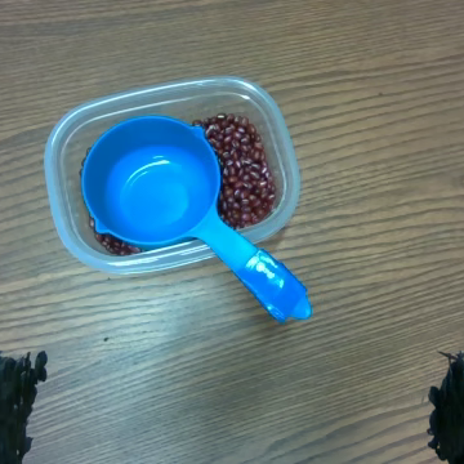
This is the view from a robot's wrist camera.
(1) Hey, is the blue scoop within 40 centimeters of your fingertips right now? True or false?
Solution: true
